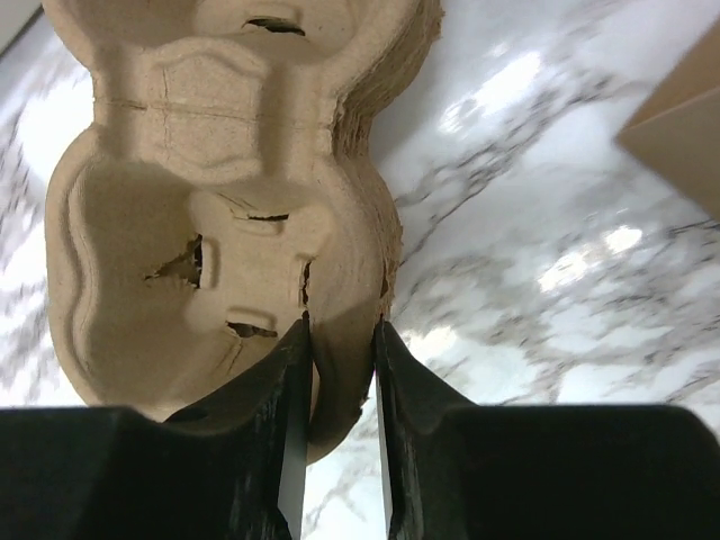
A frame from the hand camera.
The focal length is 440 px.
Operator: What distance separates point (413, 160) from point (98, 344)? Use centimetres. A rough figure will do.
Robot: 14 cm
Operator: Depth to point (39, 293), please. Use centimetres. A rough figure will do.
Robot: 27 cm
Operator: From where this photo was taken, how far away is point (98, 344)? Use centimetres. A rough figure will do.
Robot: 15 cm
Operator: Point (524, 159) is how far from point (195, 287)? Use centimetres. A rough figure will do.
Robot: 15 cm
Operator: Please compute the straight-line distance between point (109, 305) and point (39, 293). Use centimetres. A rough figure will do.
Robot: 16 cm
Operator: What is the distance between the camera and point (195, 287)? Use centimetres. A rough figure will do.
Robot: 18 cm
